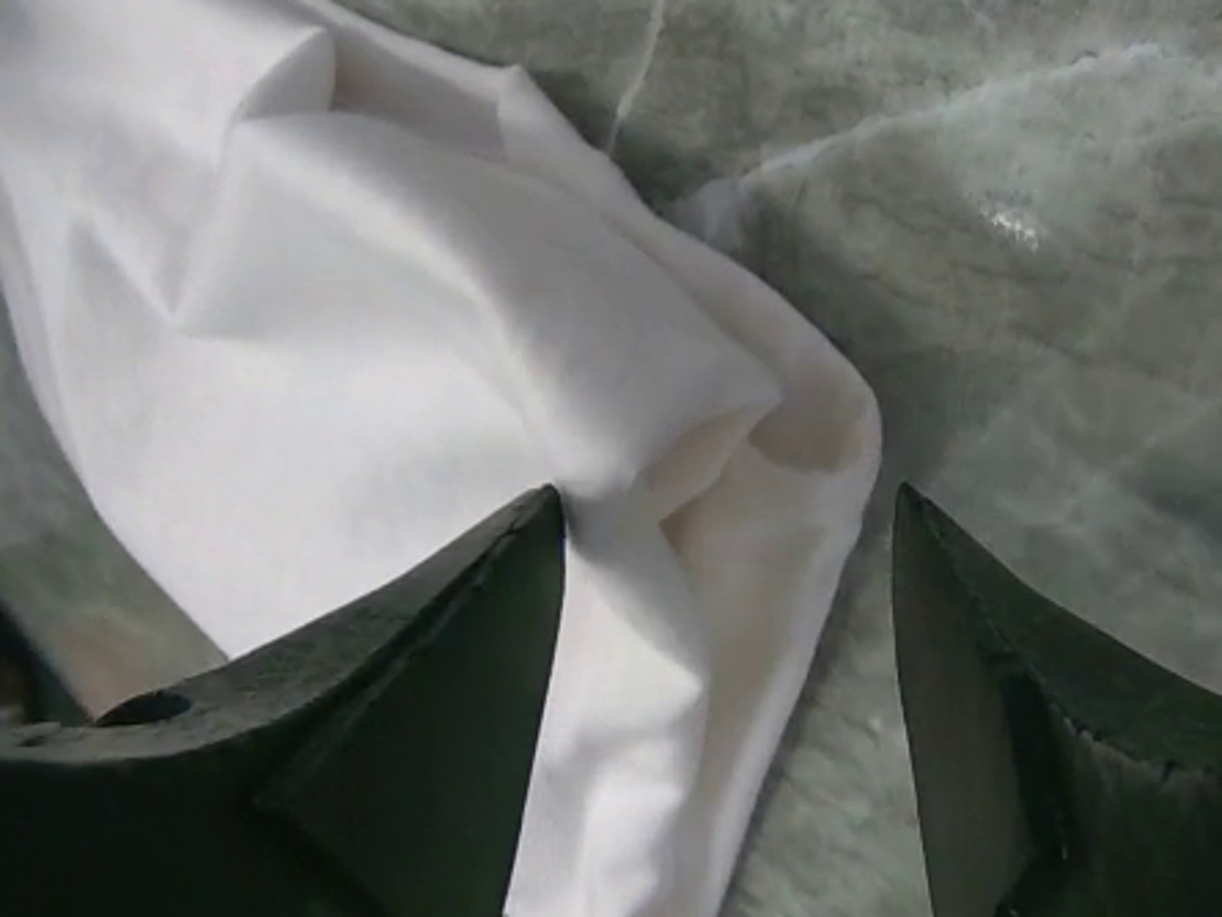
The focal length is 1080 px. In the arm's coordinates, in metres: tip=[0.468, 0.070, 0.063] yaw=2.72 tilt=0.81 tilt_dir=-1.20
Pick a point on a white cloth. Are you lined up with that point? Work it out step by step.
White cloth: at (336, 297)
Where the gripper would land if lowered vertically: (868, 433)
Gap right in the image ≈ -0.094 m
Gap up in the image ≈ 0.016 m
Image right, in the arm's axes = (cos(yaw), sin(yaw)) = (cos(2.72), sin(2.72)) = (-0.912, 0.409)
Image up, in the arm's axes = (-sin(yaw), cos(yaw)) = (-0.409, -0.912)
Move = gap right × image right + gap up × image up = -0.094 × (-0.912, 0.409) + 0.016 × (-0.409, -0.912) = (0.079, -0.053) m
Goal = tip + move = (0.468, 0.070) + (0.079, -0.053) = (0.547, 0.017) m
Distance to move = √(0.079² + (-0.053)²) = 0.095 m
Lined up (within 0.02 m)? 0.095 ≥ 0.02, so no
